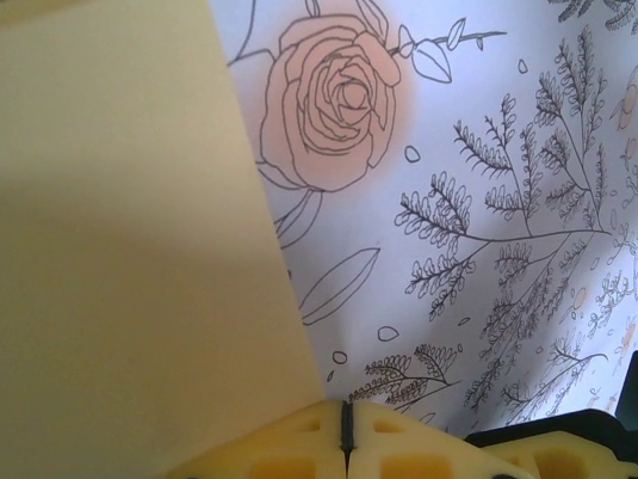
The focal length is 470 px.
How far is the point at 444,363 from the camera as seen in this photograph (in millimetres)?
116

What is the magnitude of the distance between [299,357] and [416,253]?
0.108 ft

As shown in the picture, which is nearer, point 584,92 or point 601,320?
point 584,92

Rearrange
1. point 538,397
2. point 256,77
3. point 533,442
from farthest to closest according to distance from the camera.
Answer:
point 538,397
point 533,442
point 256,77

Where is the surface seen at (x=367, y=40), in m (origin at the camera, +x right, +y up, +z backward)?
(0.008, 0.030, -0.072)

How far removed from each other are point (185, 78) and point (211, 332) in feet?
0.112

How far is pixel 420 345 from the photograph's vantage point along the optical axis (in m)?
0.106

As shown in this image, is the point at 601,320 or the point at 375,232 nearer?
the point at 375,232

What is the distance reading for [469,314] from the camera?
116mm

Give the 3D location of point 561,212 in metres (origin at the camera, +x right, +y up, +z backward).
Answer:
(0.071, 0.008, -0.134)

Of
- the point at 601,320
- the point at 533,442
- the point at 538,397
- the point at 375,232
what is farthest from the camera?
the point at 601,320

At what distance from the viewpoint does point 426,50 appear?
3.16 inches

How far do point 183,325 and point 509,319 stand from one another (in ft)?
0.335

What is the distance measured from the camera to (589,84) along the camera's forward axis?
12.2 centimetres

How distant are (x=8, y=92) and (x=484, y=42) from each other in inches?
3.14

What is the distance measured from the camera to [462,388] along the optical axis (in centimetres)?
12.6

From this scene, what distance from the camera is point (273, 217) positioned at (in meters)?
0.070

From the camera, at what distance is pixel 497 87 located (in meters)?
0.097

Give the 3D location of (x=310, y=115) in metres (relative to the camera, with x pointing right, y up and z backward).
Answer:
(-0.001, 0.018, -0.069)

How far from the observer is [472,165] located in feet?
0.323

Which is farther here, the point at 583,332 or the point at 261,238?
the point at 583,332

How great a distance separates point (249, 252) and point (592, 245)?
0.455 ft
